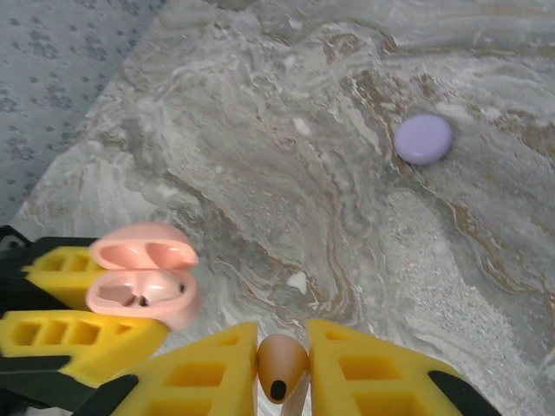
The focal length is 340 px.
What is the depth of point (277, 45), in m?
0.463
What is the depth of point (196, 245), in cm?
38.5
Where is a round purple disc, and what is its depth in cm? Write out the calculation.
Location: (422, 139)
Edge pixels: (394, 139), (452, 139)
Span in pixels = 452 - 394 = 58 px
True span ~ 4.9 cm
Depth = focal length * true span / span in pixels = 340 * 4.9 / 58 = 28.7 cm
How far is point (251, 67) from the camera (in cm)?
46.7
